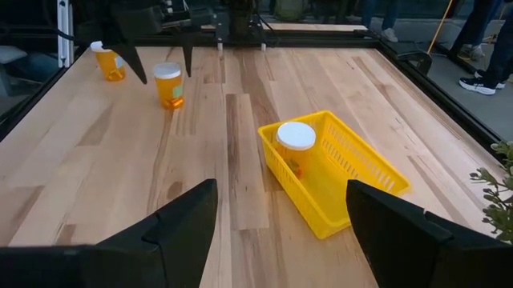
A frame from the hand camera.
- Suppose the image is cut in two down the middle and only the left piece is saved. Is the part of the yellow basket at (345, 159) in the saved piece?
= no
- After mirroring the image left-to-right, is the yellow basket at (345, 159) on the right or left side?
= left
